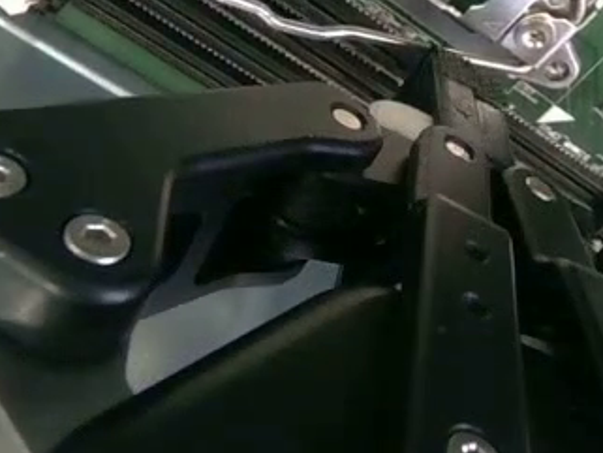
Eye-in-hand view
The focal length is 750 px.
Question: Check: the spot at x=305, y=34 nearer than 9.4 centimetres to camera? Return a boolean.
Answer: false

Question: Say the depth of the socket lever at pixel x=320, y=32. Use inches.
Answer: ~7 inches

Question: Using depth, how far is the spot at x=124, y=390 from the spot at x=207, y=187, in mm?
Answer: ~28 millimetres

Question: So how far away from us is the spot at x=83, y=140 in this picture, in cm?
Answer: ~9 centimetres

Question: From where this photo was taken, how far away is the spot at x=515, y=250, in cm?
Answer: ~11 centimetres

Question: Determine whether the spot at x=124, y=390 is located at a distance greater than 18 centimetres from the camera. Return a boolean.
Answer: false

